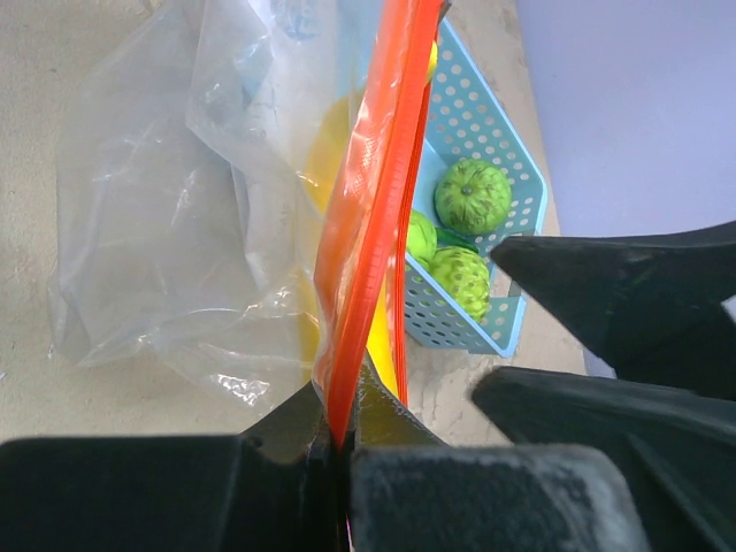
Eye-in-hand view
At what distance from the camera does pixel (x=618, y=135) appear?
645 mm

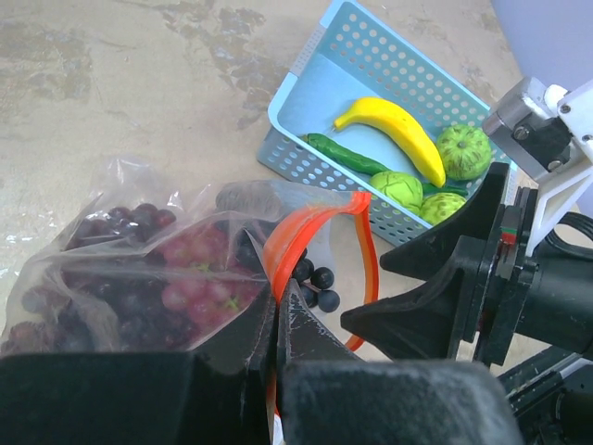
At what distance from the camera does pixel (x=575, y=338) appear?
176 mm

